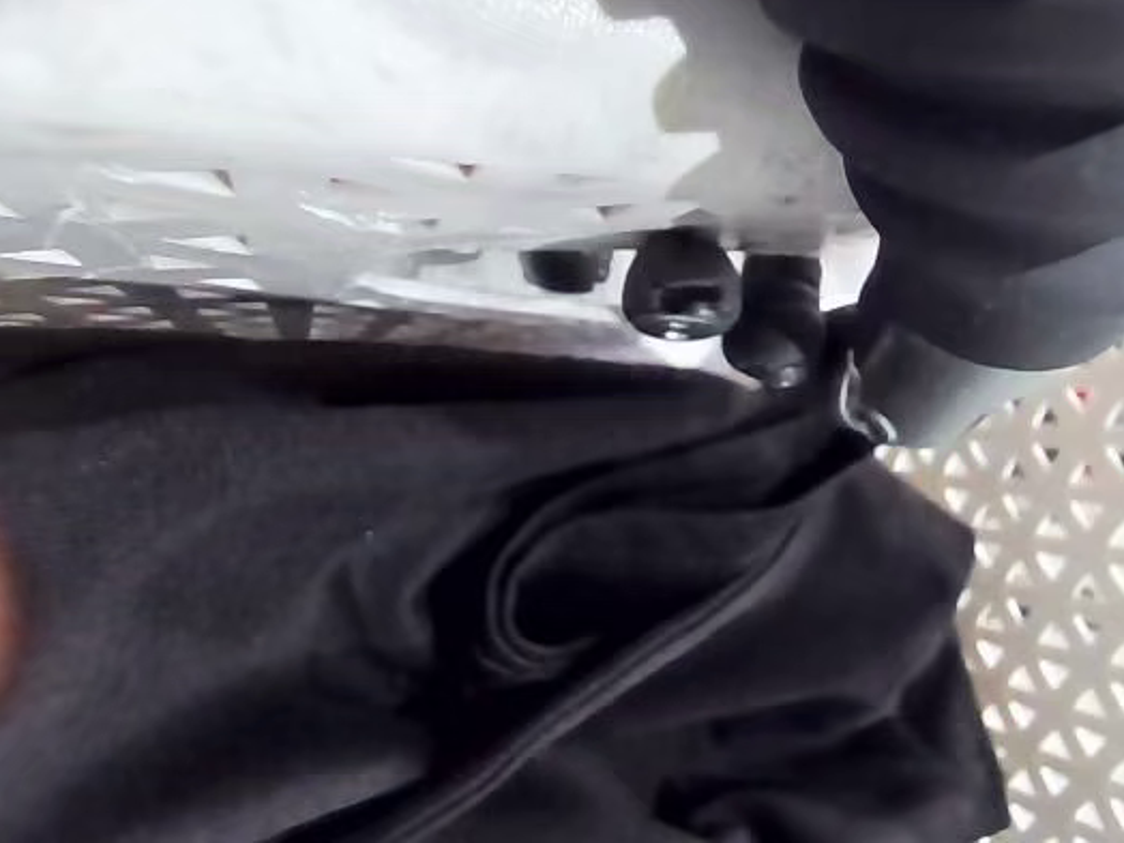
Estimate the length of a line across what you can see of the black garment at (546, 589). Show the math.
Real size ≈ 18.2 cm
Endpoints: (26, 589), (959, 589)
Size in the image = 959 − 26 = 933 px
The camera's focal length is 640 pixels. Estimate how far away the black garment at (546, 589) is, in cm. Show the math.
Depth = focal length × real size / size in the image = 640 × 18.2 / 933 = 12.5 cm
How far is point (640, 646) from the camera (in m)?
0.124
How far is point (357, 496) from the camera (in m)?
0.120
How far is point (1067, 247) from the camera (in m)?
0.062
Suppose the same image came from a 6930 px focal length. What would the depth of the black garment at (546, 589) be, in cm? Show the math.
Depth = focal length × real size / size in the image = 6930 × 18.2 / 933 = 135.2 cm
